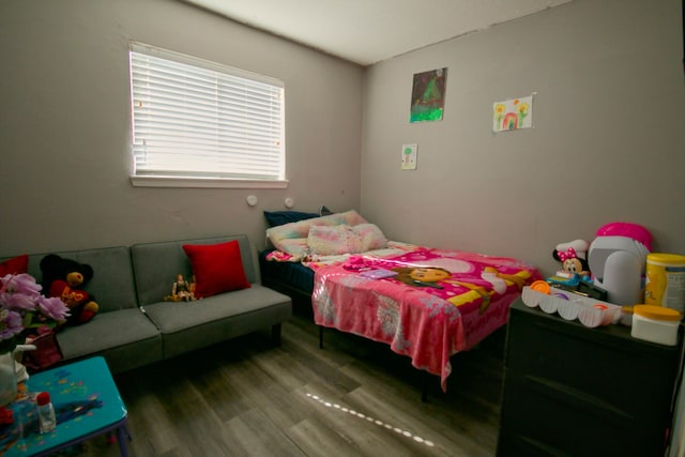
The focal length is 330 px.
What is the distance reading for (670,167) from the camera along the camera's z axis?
6.77 ft

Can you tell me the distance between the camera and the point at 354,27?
2.84 m

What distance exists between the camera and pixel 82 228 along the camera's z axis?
220 cm

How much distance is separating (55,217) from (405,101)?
10.3 feet

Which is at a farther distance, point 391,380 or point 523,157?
point 523,157

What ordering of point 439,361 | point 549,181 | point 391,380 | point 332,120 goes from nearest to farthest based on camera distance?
point 439,361
point 391,380
point 549,181
point 332,120

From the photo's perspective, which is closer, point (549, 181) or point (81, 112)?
point (81, 112)

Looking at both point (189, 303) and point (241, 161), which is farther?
point (241, 161)

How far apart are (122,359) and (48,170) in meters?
1.33

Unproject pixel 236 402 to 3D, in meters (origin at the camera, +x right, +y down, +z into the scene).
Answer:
(-0.59, 0.97, 1.82)

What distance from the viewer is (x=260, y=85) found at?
3010 mm

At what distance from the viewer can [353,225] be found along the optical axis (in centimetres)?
354

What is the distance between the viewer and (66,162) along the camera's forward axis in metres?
2.11

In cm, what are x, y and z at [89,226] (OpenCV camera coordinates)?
(-173, -1, 222)

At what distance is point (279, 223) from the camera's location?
3.13 m

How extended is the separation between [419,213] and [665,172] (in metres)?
1.86

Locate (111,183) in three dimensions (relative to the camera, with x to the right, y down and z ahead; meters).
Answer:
(-1.62, -0.32, 2.29)

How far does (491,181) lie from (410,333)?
172cm

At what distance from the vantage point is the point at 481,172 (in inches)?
116

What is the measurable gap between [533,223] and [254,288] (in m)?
2.31

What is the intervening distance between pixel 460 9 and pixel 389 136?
1372 mm

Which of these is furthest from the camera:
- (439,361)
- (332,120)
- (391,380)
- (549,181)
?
(332,120)

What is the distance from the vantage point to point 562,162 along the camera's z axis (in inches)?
97.7
